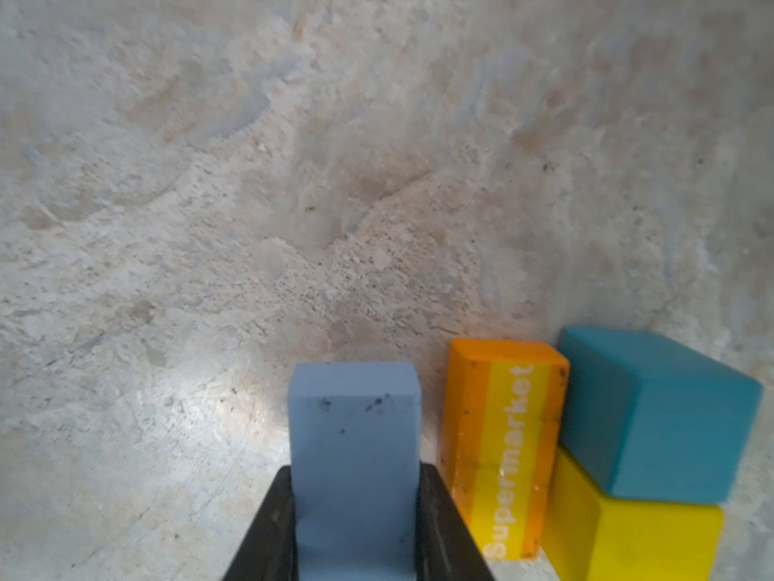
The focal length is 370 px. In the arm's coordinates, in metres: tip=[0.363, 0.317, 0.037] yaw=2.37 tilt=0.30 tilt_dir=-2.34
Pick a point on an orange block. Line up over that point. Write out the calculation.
Orange block: pixel (506, 433)
Where the gripper would land: (353, 489)
Gap right in the image: about 0.040 m
Gap up in the image: about 0.010 m
Image right, in the arm's axes = (cos(yaw), sin(yaw)) = (cos(2.37), sin(2.37)) = (-0.717, 0.697)
Image up, in the arm's axes = (-sin(yaw), cos(yaw)) = (-0.697, -0.717)
Move = gap right * image right + gap up * image up = 0.040 * (-0.717, 0.697) + 0.010 * (-0.697, -0.717) = (-0.036, 0.021) m
Target = tip + move = (0.363, 0.317) + (-0.036, 0.021) = (0.327, 0.338) m
Length of the move = sqrt((-0.036)^2 + 0.021^2) = 0.042 m
Lined up to begin with (within 0.02 m)? 0.042 >= 0.02, so no
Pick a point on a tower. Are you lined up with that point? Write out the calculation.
Tower: pixel (587, 468)
Where the gripper would land: (353, 489)
Gap right in the image: about 0.058 m
Gap up in the image: about 0.006 m
Image right, in the arm's axes = (cos(yaw), sin(yaw)) = (cos(2.37), sin(2.37)) = (-0.717, 0.697)
Image up, in the arm's axes = (-sin(yaw), cos(yaw)) = (-0.697, -0.717)
Move = gap right * image right + gap up * image up = 0.058 * (-0.717, 0.697) + 0.006 * (-0.697, -0.717) = (-0.046, 0.036) m
Target = tip + move = (0.363, 0.317) + (-0.046, 0.036) = (0.317, 0.353) m
Length of the move = sqrt((-0.046)^2 + 0.036^2) = 0.058 m
Lined up (within 0.02 m)? 0.058 >= 0.02, so no
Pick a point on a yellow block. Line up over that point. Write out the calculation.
Yellow block: pixel (638, 537)
Where the gripper would land: (353, 489)
Gap right in the image: about 0.067 m
Gap up in the image: about -0.006 m
Image right, in the arm's axes = (cos(yaw), sin(yaw)) = (cos(2.37), sin(2.37)) = (-0.717, 0.697)
Image up, in the arm's axes = (-sin(yaw), cos(yaw)) = (-0.697, -0.717)
Move = gap right * image right + gap up * image up = 0.067 * (-0.717, 0.697) + (-0.006) * (-0.697, -0.717) = (-0.044, 0.051) m
Target = tip + move = (0.363, 0.317) + (-0.044, 0.051) = (0.319, 0.368) m
Length of the move = sqrt((-0.044)^2 + 0.051^2) = 0.067 m
Lined up to begin with (within 0.02 m)? 0.067 >= 0.02, so no
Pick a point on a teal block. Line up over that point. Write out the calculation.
Teal block: pixel (650, 411)
Where the gripper would land: (353, 489)
Gap right in the image: about 0.065 m
Gap up in the image: about 0.025 m
Image right, in the arm's axes = (cos(yaw), sin(yaw)) = (cos(2.37), sin(2.37)) = (-0.717, 0.697)
Image up, in the arm's axes = (-sin(yaw), cos(yaw)) = (-0.697, -0.717)
Move = gap right * image right + gap up * image up = 0.065 * (-0.717, 0.697) + 0.025 * (-0.697, -0.717) = (-0.064, 0.027) m
Target = tip + move = (0.363, 0.317) + (-0.064, 0.027) = (0.299, 0.344) m
Length of the move = sqrt((-0.064)^2 + 0.027^2) = 0.069 m
Lined up to begin with (within 0.02 m)? 0.069 >= 0.02, so no
